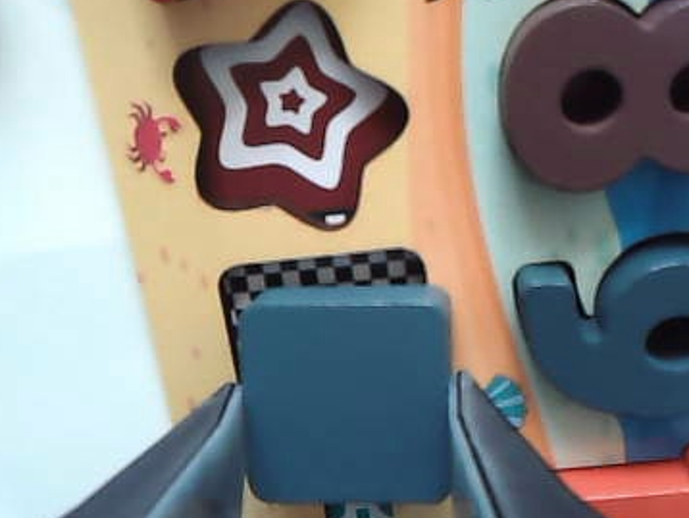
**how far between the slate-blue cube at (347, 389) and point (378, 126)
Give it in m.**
0.045 m.

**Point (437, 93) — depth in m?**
0.136 m.

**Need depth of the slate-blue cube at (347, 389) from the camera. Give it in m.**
0.124 m.

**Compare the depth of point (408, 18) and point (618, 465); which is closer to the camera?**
Point (408, 18).

